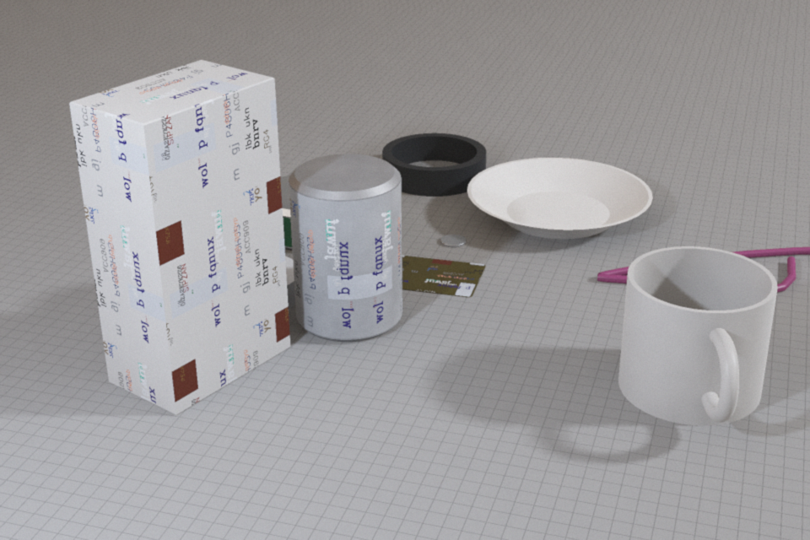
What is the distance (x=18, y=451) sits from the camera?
688mm

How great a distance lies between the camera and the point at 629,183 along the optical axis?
99.3 centimetres

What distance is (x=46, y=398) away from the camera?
2.424ft

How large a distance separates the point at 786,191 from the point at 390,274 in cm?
41.9

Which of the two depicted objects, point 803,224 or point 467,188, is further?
point 467,188

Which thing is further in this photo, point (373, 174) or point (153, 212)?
point (373, 174)

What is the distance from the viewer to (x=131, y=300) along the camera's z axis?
2.314 feet

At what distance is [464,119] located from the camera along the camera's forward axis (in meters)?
1.19

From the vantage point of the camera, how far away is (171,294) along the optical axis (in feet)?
2.26

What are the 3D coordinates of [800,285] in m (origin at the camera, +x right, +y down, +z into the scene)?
(0.290, 0.011, 0.867)

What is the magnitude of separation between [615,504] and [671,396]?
0.09 meters

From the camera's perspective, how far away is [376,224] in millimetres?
762

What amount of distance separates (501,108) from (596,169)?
227 millimetres

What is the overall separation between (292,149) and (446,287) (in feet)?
1.04

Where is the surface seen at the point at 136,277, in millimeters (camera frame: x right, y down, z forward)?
(-157, 4, 693)

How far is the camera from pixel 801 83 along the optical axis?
128.8cm

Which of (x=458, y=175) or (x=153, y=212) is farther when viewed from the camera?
(x=458, y=175)

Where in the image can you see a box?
[185,229]
